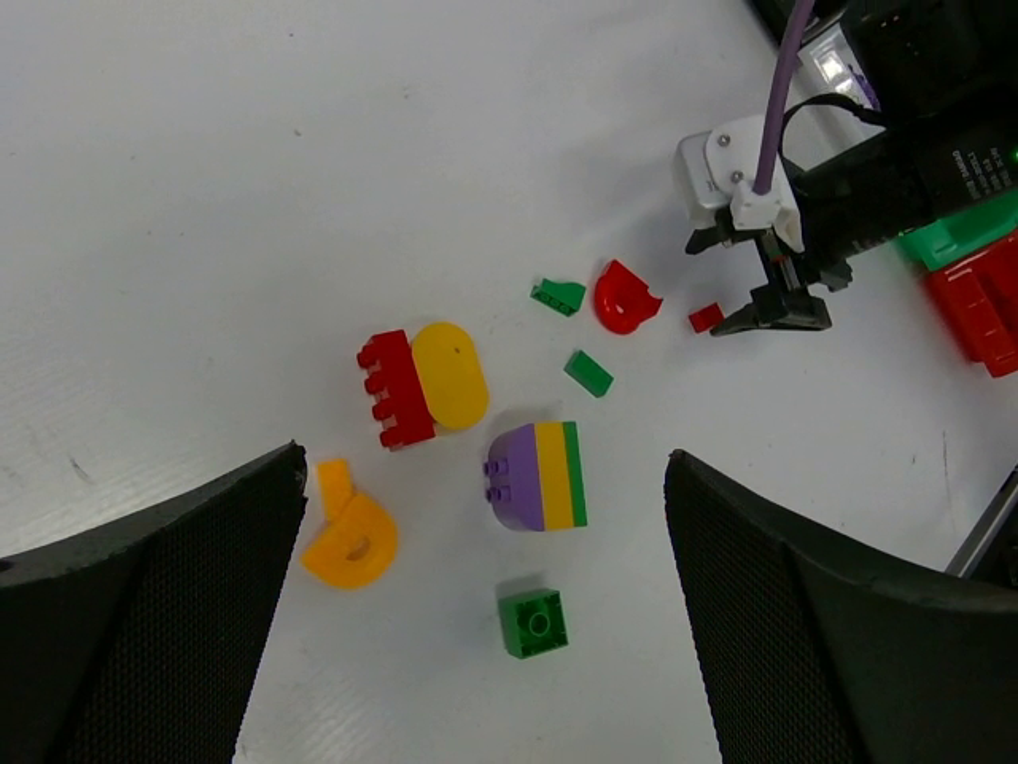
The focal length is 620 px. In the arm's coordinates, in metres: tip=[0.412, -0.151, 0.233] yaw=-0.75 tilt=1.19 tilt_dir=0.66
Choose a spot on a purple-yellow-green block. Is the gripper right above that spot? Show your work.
Purple-yellow-green block: pixel (532, 468)
Where the gripper would land: (347, 513)
Error right in the image ≈ 0.101 m
Error up in the image ≈ 0.029 m
Image right, in the arm's axes = (cos(yaw), sin(yaw)) = (cos(-0.75), sin(-0.75)) = (0.732, -0.682)
Image up, in the arm's axes = (-sin(yaw), cos(yaw)) = (0.682, 0.732)
Move = error right × image right + error up × image up = 0.101 × (0.732, -0.682) + 0.029 × (0.682, 0.732) = (0.094, -0.048) m
Goal = tip + move = (0.412, -0.151) + (0.094, -0.048) = (0.506, -0.199) m
Length of the move = √(0.094² + (-0.048)²) = 0.106 m
Lined up (within 0.02 m)? 0.106 ≥ 0.02, so no
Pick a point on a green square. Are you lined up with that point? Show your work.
Green square: pixel (532, 616)
Where the gripper would land: (347, 513)
Error right in the image ≈ 0.108 m
Error up in the image ≈ -0.054 m
Image right, in the arm's axes = (cos(yaw), sin(yaw)) = (cos(-0.75), sin(-0.75)) = (0.732, -0.682)
Image up, in the arm's axes = (-sin(yaw), cos(yaw)) = (0.682, 0.732)
Move = error right × image right + error up × image up = 0.108 × (0.732, -0.682) + (-0.054) × (0.682, 0.732) = (0.042, -0.113) m
Goal = tip + move = (0.412, -0.151) + (0.042, -0.113) = (0.454, -0.264) m
Length of the move = √(0.042² + (-0.113)²) = 0.121 m
Lined up (within 0.02 m)? 0.121 ≥ 0.02, so no
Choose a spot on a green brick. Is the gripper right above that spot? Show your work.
Green brick: pixel (584, 370)
Where the gripper would land: (347, 513)
Error right in the image ≈ 0.149 m
Error up in the image ≈ 0.102 m
Image right, in the arm's axes = (cos(yaw), sin(yaw)) = (cos(-0.75), sin(-0.75)) = (0.732, -0.682)
Image up, in the arm's axes = (-sin(yaw), cos(yaw)) = (0.682, 0.732)
Move = error right × image right + error up × image up = 0.149 × (0.732, -0.682) + 0.102 × (0.682, 0.732) = (0.179, -0.027) m
Goal = tip + move = (0.412, -0.151) + (0.179, -0.027) = (0.591, -0.178) m
Length of the move = √(0.179² + (-0.027)²) = 0.181 m
Lined up (within 0.02 m)? 0.181 ≥ 0.02, so no
